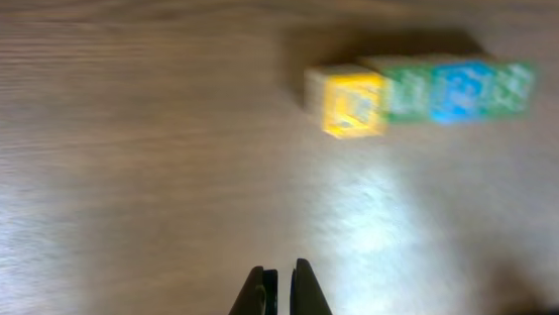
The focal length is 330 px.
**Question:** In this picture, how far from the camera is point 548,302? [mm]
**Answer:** 355 mm

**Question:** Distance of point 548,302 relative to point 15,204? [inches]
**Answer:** 19.3 in

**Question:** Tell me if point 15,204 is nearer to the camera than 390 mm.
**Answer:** yes

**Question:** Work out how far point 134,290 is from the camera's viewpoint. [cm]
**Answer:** 22.0 cm

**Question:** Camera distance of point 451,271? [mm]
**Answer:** 291 mm

